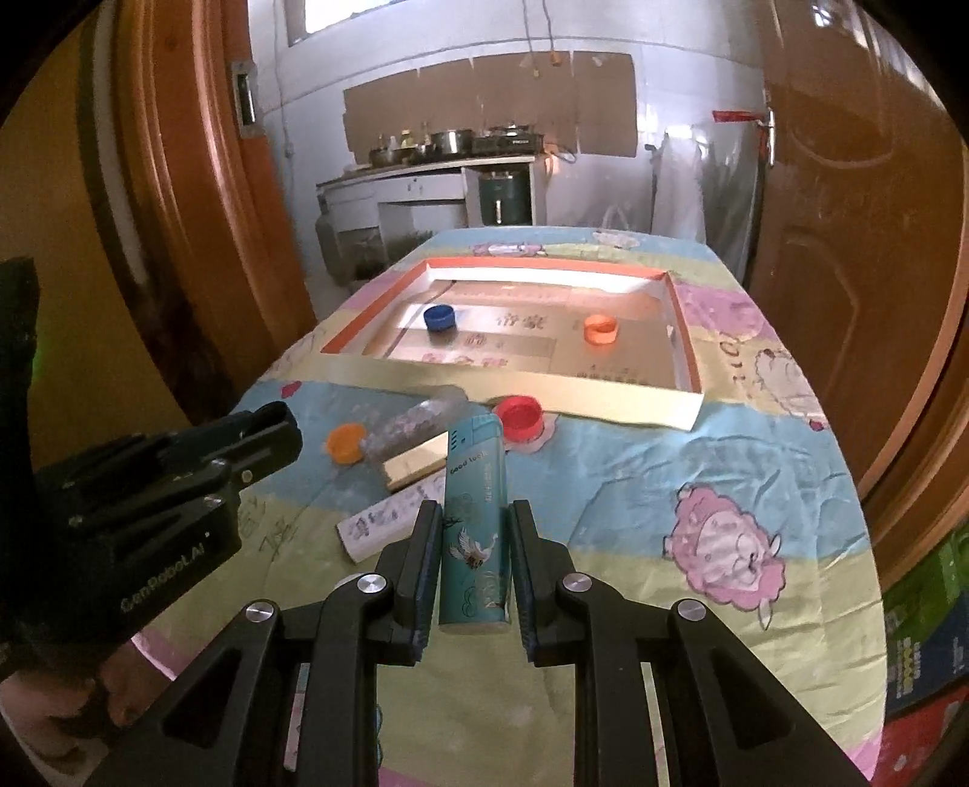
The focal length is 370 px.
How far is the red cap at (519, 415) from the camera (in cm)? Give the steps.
Real size ≈ 3.5 cm
Edges: (513, 396), (530, 444)
Apparent size = √((530 - 513)² + (444 - 396)²) = 51 px
Distance from the camera = focal length · real size / apparent size = 370 · 3.5 / 51 = 25.4 cm
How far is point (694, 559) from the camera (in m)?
0.162
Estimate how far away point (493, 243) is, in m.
0.591
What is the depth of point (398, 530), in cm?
19.2
